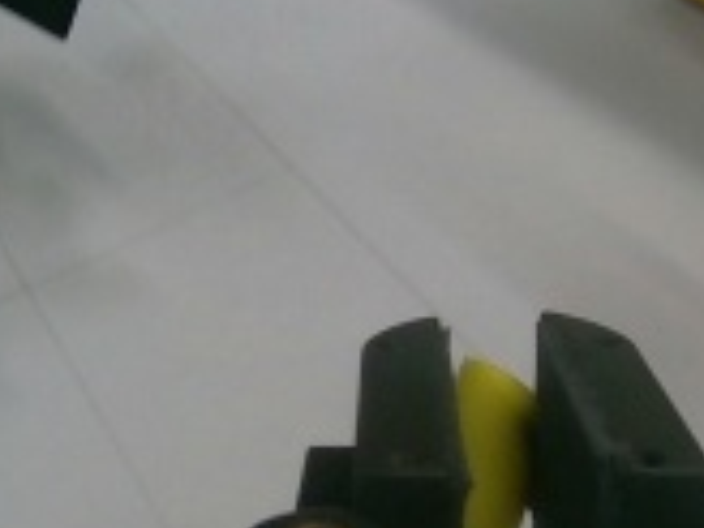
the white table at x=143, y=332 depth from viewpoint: 27 centimetres
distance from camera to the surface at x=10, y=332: 28 centimetres
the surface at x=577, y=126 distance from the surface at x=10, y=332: 19 centimetres
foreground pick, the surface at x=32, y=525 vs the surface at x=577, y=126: The surface at x=32, y=525
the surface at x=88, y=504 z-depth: 23 centimetres
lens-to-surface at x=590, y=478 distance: 8 centimetres
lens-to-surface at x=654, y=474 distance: 7 centimetres
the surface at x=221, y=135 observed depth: 34 centimetres
